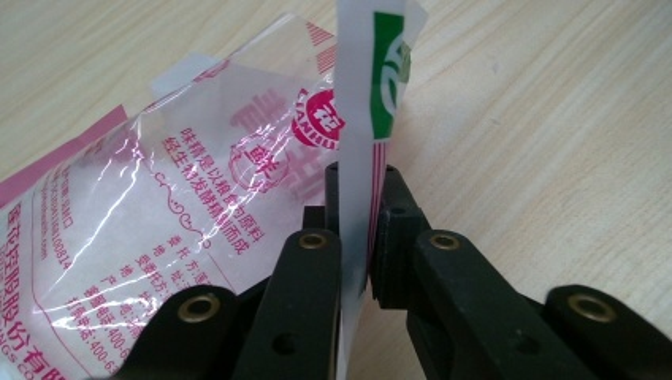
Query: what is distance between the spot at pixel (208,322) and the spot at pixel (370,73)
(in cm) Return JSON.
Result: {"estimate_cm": 5.3}
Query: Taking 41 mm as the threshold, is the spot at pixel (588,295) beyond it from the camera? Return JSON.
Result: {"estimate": true}
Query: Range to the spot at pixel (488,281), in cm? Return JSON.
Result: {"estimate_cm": 6.3}
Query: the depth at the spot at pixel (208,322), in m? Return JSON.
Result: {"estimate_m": 0.057}
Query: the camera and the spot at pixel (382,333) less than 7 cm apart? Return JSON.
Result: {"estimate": false}
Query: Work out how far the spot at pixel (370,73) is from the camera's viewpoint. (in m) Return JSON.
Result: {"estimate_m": 0.066}
